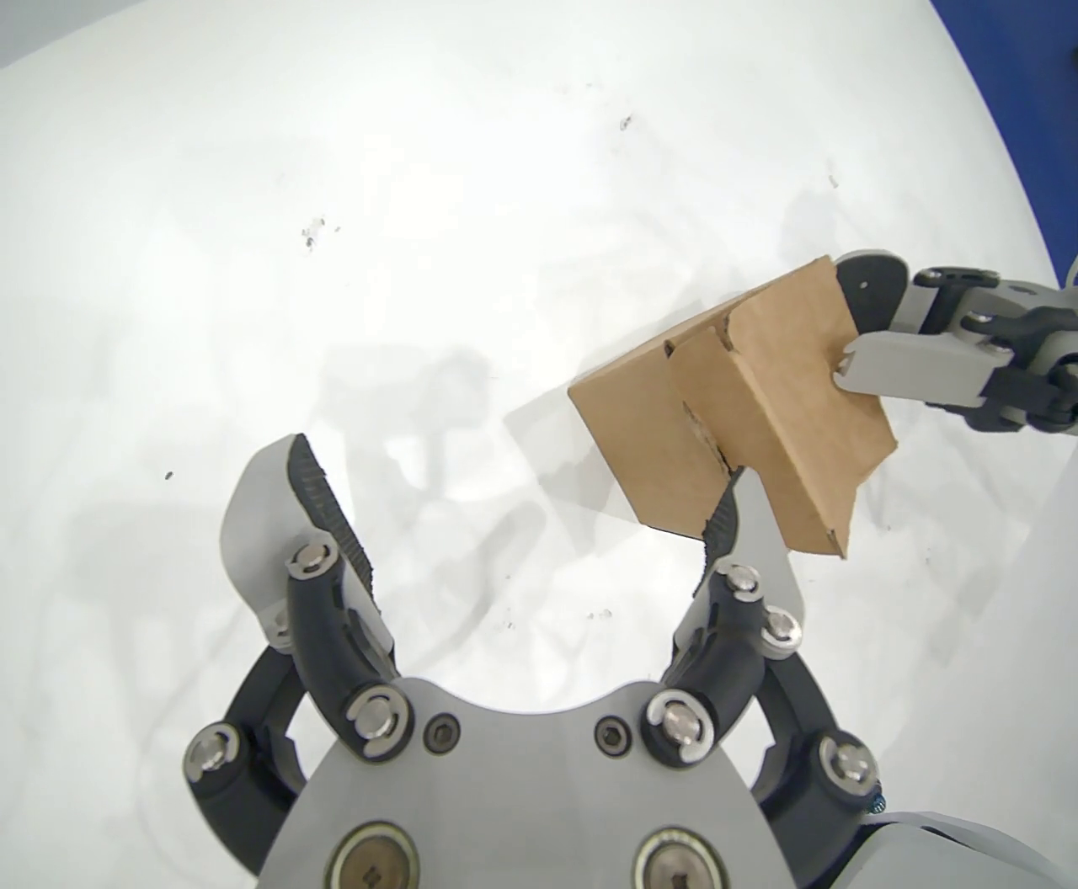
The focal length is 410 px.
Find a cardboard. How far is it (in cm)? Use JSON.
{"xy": [735, 387], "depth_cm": 12.3}
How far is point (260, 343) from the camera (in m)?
0.162
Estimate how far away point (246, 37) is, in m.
0.161
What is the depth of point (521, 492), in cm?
19.2
